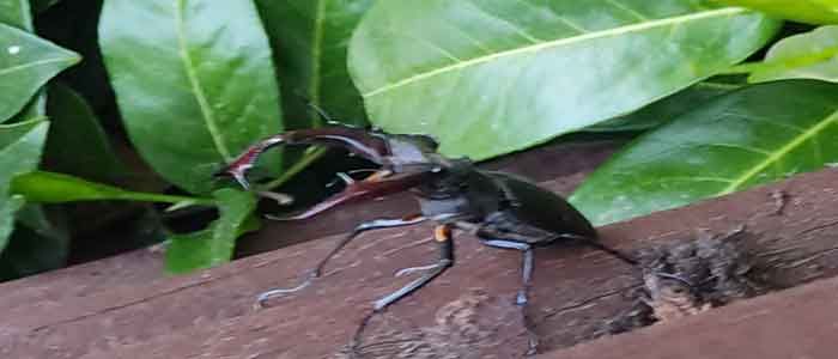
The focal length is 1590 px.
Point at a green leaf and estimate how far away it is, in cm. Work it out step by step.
Pixel: (86, 190)
Edge pixels: (12, 183), (213, 202)
Size in the image = √((213 - 12)² + (202 - 183)²) = 202 px
Physical size ≈ 3.8 cm
Depth = focal length · physical size / size in the image = 1590 · 3.8 / 202 = 29.9 cm
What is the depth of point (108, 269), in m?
0.306
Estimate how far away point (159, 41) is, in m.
0.310
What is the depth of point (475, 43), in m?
0.310
